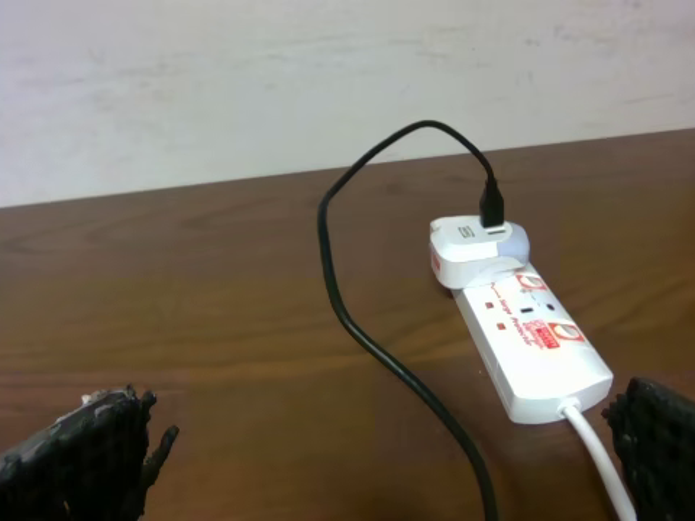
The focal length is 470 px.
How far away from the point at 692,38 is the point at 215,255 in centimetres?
62.3

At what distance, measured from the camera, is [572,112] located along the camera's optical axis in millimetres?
596

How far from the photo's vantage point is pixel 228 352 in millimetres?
338

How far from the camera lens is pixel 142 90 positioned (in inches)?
21.43

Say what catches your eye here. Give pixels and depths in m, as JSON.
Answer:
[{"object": "socket", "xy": [535, 340], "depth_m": 0.281}, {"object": "pale wall", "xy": [274, 87], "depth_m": 0.554}, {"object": "white adapter", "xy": [469, 249], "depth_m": 0.325}]

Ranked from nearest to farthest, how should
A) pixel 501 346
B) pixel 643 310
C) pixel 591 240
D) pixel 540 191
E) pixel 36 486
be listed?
pixel 36 486, pixel 501 346, pixel 643 310, pixel 591 240, pixel 540 191

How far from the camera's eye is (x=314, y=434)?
272 mm

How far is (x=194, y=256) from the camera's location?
17.81 inches

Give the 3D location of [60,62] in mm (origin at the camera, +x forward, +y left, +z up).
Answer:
(522, 312, 216)

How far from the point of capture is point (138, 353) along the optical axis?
0.348 meters

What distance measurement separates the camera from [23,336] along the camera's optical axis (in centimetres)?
38.2

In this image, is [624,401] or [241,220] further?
[241,220]

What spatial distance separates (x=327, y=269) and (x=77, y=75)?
1.226 ft

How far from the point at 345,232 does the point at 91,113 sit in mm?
339

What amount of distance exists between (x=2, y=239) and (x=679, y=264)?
669mm

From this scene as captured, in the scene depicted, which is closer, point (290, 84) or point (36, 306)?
point (36, 306)

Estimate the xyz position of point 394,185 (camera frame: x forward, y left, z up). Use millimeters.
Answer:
(534, -55, 85)

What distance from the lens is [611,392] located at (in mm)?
272
